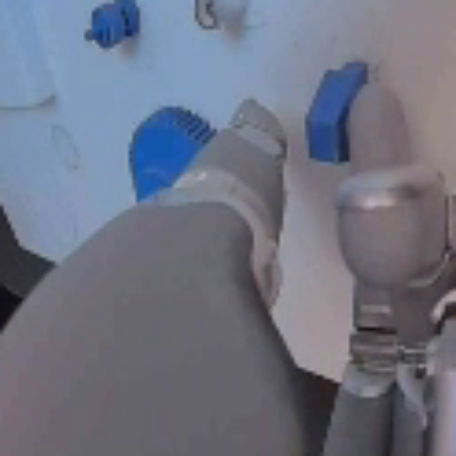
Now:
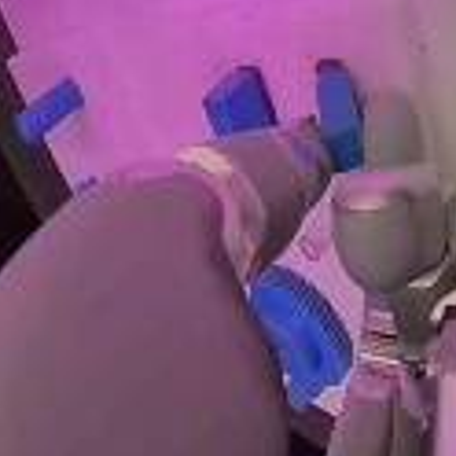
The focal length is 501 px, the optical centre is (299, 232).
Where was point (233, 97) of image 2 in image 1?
out of view
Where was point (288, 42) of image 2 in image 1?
out of view
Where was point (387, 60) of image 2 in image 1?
out of view
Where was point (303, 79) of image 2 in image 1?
out of view
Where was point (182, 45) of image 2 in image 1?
out of view
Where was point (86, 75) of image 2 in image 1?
out of view
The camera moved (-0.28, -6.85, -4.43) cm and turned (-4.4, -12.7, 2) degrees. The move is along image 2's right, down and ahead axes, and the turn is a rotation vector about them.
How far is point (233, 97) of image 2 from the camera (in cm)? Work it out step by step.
Same point in image 1: out of view, so can't triangulate
Estimated depth ≈ 15.9 cm
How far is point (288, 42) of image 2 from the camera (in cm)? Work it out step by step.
Same point in image 1: out of view, so can't triangulate
Estimated depth ≈ 14.8 cm
